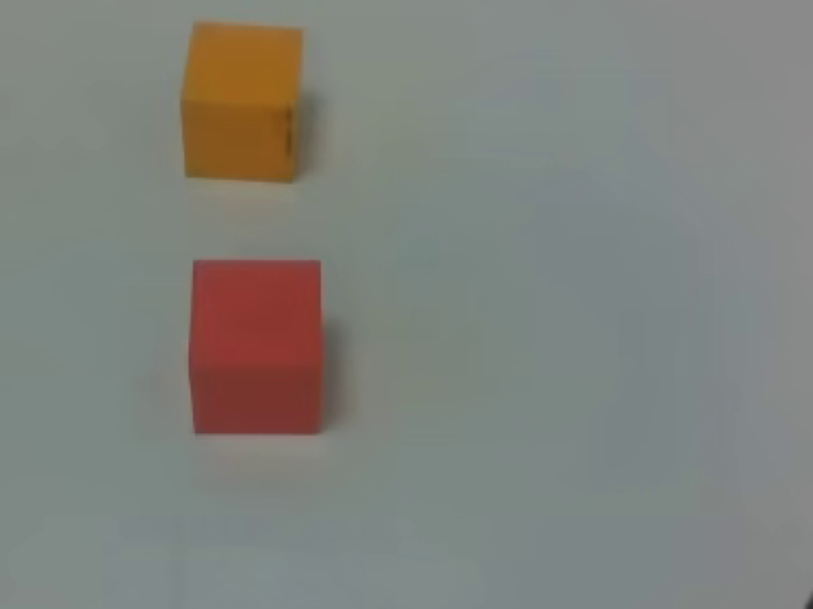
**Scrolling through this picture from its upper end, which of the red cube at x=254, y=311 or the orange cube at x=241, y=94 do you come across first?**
the orange cube

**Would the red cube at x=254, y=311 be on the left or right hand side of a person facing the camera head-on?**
right

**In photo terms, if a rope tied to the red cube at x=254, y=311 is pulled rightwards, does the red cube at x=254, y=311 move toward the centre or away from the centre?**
toward the centre

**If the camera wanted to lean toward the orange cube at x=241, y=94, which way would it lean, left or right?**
left

